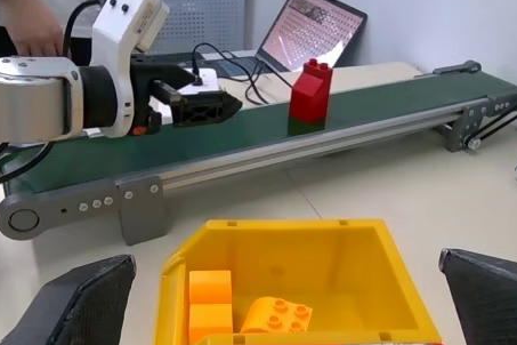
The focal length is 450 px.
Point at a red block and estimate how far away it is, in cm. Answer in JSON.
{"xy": [312, 89], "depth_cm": 49.1}
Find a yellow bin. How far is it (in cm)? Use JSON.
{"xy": [342, 269], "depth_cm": 37.3}
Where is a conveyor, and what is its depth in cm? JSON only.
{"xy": [98, 175], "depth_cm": 39.5}
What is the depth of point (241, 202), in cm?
50.6
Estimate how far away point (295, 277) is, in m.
0.38
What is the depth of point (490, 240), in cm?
48.7
